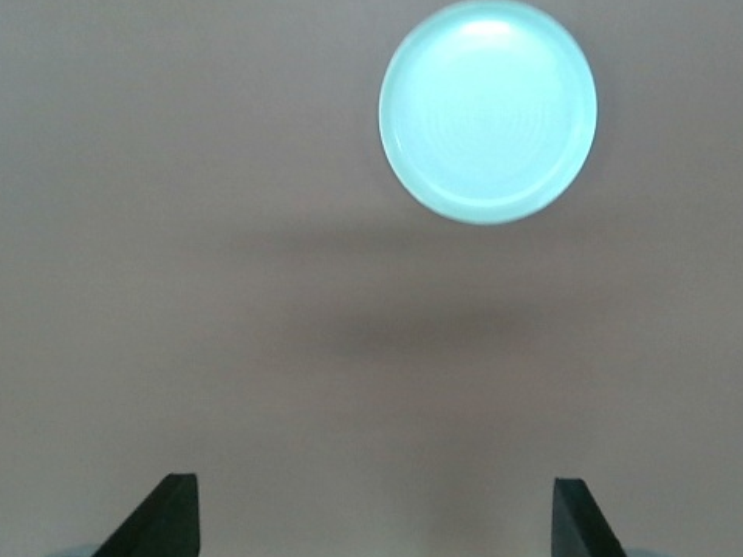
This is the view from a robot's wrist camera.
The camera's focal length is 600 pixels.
The arm brings its fingertips to the plate @ column 488, row 95 by translating the gripper 71 mm to the right, 174 mm up and 358 mm forward.
